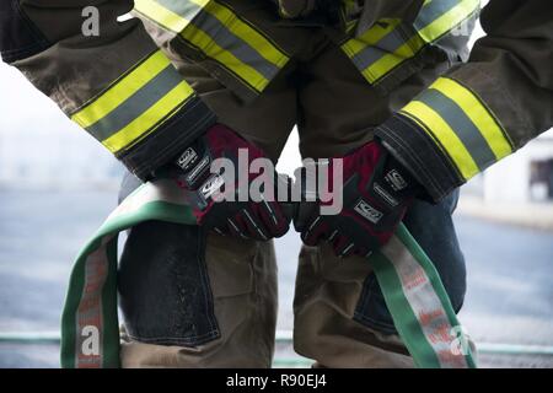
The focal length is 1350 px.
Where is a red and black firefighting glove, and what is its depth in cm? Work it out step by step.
Location: (360, 203)
Edge pixels: (315, 245), (400, 163)
Span in the image = sqrt((400 - 315)**2 + (245 - 163)**2) = 118 px
Real span ~ 15.7 cm
Depth = focal length * real span / span in the image = 1350 * 15.7 / 118 = 179.6 cm
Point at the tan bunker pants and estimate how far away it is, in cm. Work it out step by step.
Location: (240, 275)
Edge pixels: (198, 366), (429, 62)
Span in the image = sqrt((429 - 198)**2 + (366 - 62)**2) = 382 px
Real span ~ 54.9 cm
Depth = focal length * real span / span in the image = 1350 * 54.9 / 382 = 194.0 cm
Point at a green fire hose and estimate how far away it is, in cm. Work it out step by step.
Location: (168, 205)
Edge pixels: (73, 275), (452, 308)
Span in the image = sqrt((452 - 73)**2 + (308 - 275)**2) = 380 px
Real span ~ 52.4 cm
Depth = focal length * real span / span in the image = 1350 * 52.4 / 380 = 186.2 cm
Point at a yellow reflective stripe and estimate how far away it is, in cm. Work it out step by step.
Location: (122, 90)
Edge pixels: (78, 123), (166, 57)
Span in the image = sqrt((166 - 78)**2 + (123 - 57)**2) = 110 px
Real span ~ 14.7 cm
Depth = focal length * real span / span in the image = 1350 * 14.7 / 110 = 180.4 cm
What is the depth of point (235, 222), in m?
1.811
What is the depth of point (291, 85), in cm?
202.1
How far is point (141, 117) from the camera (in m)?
1.776
